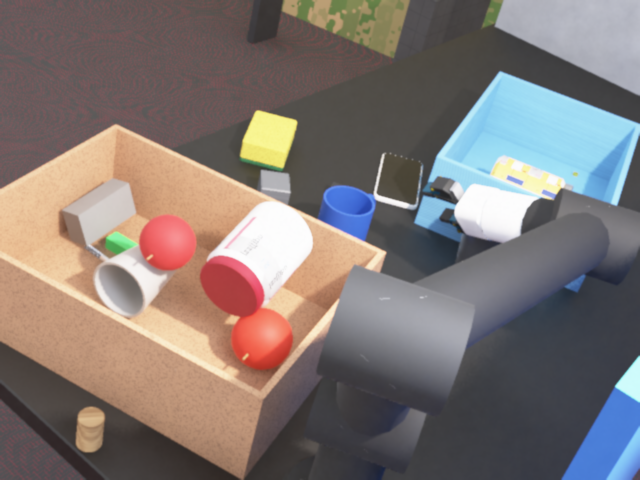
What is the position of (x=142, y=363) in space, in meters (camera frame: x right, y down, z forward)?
(-0.178, 0.124, 0.892)

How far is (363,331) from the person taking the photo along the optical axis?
0.619 meters

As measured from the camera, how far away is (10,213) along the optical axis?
3.386 feet

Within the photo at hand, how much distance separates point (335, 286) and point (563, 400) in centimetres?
31.7

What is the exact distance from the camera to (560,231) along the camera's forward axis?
893 mm

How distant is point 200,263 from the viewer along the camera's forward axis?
1.164m

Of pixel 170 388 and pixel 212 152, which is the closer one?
pixel 170 388

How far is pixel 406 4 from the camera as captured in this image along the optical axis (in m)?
3.874

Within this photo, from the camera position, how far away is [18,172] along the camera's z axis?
2.732m

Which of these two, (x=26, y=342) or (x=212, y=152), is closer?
(x=26, y=342)

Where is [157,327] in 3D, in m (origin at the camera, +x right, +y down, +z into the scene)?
(-0.193, 0.104, 1.052)

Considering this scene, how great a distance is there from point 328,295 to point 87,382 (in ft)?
1.073

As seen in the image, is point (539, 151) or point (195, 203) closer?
point (195, 203)

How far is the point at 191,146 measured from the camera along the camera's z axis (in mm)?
1394

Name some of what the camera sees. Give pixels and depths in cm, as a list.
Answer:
- cylinder (90, 429): 87.2 cm
- phone (398, 181): 142.6 cm

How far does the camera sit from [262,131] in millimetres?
1403

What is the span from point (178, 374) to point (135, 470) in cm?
10.8

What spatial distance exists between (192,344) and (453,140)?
532 millimetres
